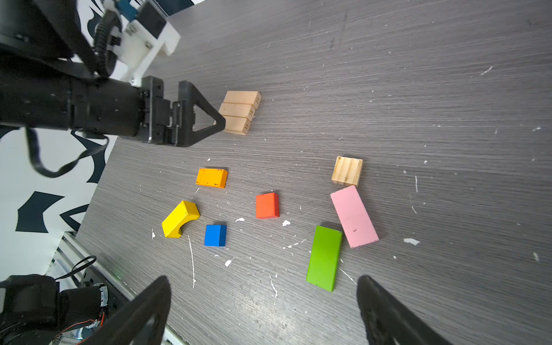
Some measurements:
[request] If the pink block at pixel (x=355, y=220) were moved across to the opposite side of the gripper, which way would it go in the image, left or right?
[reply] Left.
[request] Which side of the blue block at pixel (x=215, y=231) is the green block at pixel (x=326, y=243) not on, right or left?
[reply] Left.
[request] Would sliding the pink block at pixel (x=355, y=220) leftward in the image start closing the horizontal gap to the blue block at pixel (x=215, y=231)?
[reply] Yes.
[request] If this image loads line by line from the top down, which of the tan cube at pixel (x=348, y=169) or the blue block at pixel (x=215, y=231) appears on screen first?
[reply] The tan cube.
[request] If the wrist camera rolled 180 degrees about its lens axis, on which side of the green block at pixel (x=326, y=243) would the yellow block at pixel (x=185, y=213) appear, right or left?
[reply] Right.
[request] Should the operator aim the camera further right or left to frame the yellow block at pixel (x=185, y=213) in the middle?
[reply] Left.
